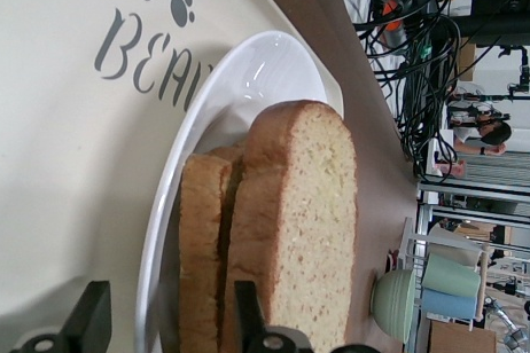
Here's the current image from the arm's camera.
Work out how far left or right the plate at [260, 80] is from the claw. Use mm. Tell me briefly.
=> For the plate at [260, 80]: 43 mm to the right.
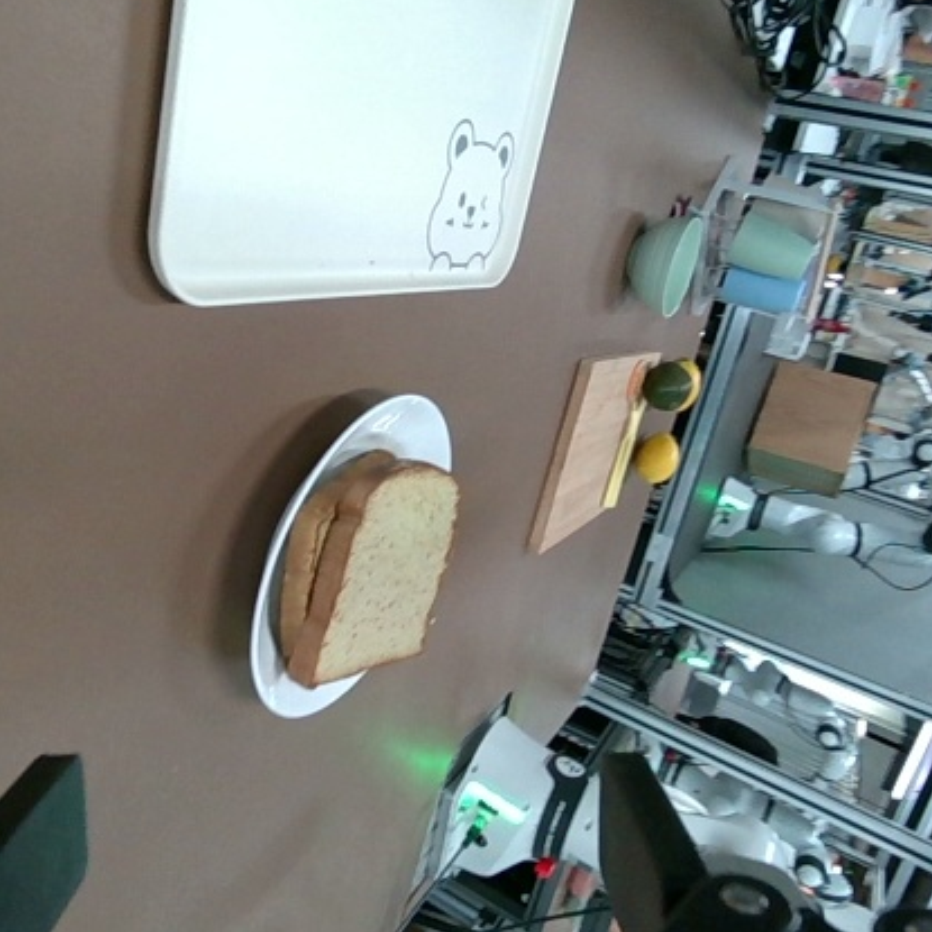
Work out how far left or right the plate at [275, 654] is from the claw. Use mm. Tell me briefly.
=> For the plate at [275, 654]: 68 mm to the left.
